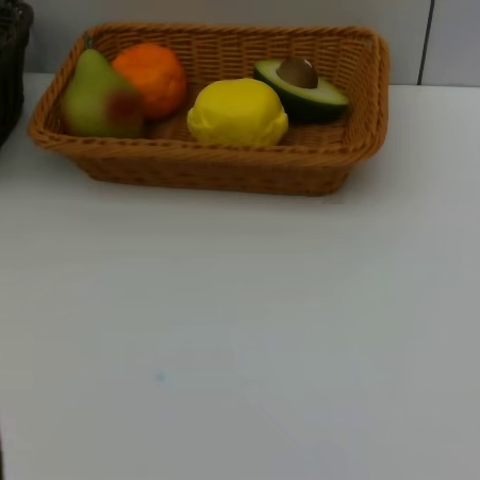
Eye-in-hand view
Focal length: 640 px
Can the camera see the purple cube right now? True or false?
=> False
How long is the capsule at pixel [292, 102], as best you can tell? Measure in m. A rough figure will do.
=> Can't see any capsule
